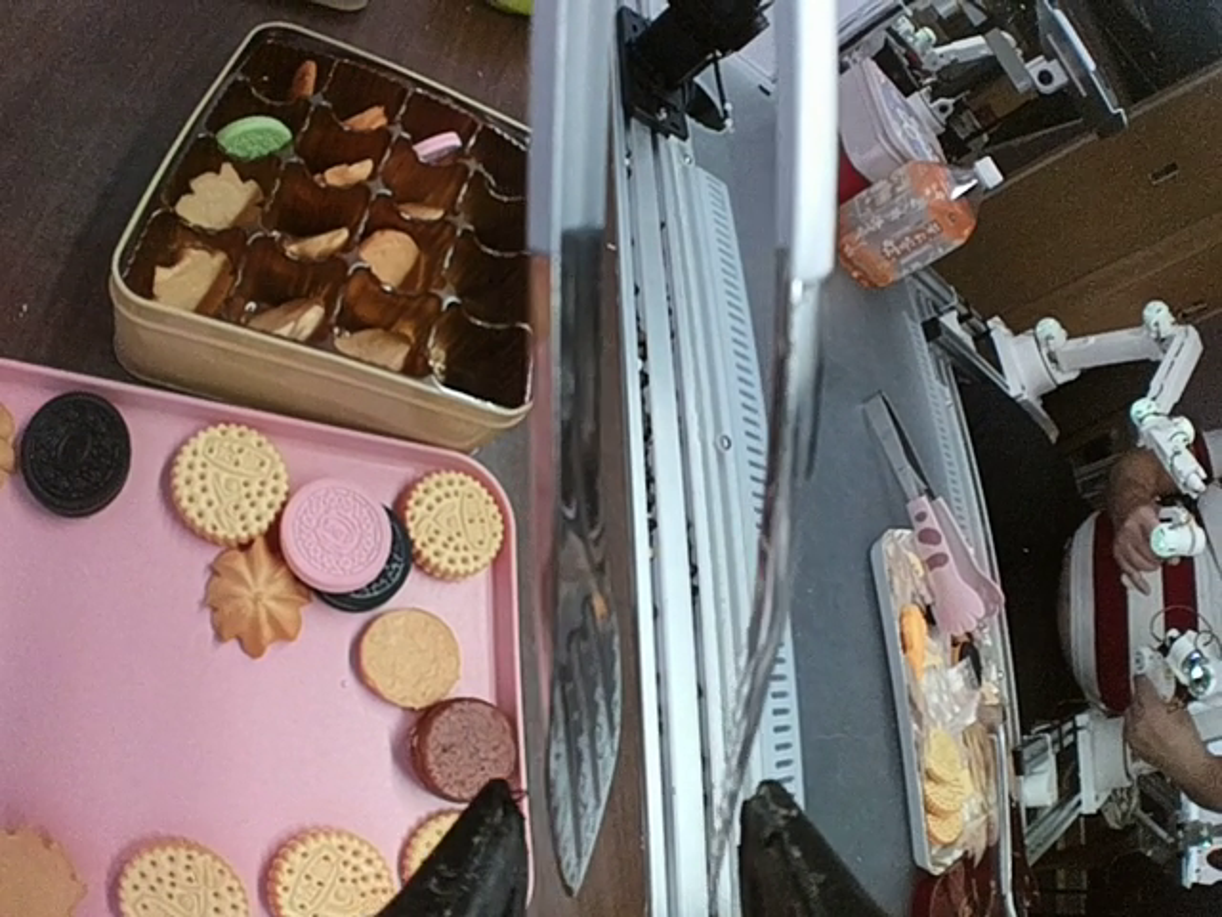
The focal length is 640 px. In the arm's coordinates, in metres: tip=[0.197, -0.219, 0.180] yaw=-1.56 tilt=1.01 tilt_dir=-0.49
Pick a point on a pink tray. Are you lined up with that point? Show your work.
Pink tray: pixel (142, 726)
Going straight down, the gripper lands at: (361, 755)
Gap right in the image ~ -0.087 m
Gap up in the image ~ -0.002 m
Image right, in the arm's axes = (cos(yaw), sin(yaw)) = (cos(-1.56), sin(-1.56)) = (0.011, -1.000)
Image up, in the arm's axes = (-sin(yaw), cos(yaw)) = (1.000, 0.011)
Move = gap right * image right + gap up * image up = -0.087 * (0.011, -1.000) + (-0.002) * (1.000, 0.011) = (-0.003, 0.087) m
Goal = tip + move = (0.197, -0.219) + (-0.003, 0.087) = (0.194, -0.132) m
Length of the move = sqrt((-0.003)**2 + 0.087**2) = 0.087 m
Lined up (within 0.02 m)? 0.087 >= 0.02, so no
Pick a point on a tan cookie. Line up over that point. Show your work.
Tan cookie: pixel (409, 654)
Going straight down, the gripper lands at: (361, 755)
Gap right in the image ~ 0.015 m
Gap up in the image ~ 0.044 m
Image right, in the arm's axes = (cos(yaw), sin(yaw)) = (cos(-1.56), sin(-1.56)) = (0.011, -1.000)
Image up, in the arm's axes = (-sin(yaw), cos(yaw)) = (1.000, 0.011)
Move = gap right * image right + gap up * image up = 0.015 * (0.011, -1.000) + 0.044 * (1.000, 0.011) = (0.044, -0.015) m
Goal = tip + move = (0.197, -0.219) + (0.044, -0.015) = (0.241, -0.234) m
Length of the move = sqrt(0.044**2 + (-0.015)**2) = 0.046 m
Lined up to begin with (within 0.02 m)? 0.046 >= 0.02, so no
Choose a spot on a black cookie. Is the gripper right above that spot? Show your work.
Black cookie: pixel (73, 444)
Going straight down, the gripper lands at: (361, 755)
Gap right in the image ~ -0.134 m
Gap up in the image ~ 0.091 m
Image right, in the arm's axes = (cos(yaw), sin(yaw)) = (cos(-1.56), sin(-1.56)) = (0.011, -1.000)
Image up, in the arm's axes = (-sin(yaw), cos(yaw)) = (1.000, 0.011)
Move = gap right * image right + gap up * image up = -0.134 * (0.011, -1.000) + 0.091 * (1.000, 0.011) = (0.090, 0.135) m
Goal = tip + move = (0.197, -0.219) + (0.090, 0.135) = (0.287, -0.084) m
Length of the move = sqrt(0.090**2 + 0.135**2) = 0.162 m
Lined up (within 0.02 m)? 0.162 >= 0.02, so no
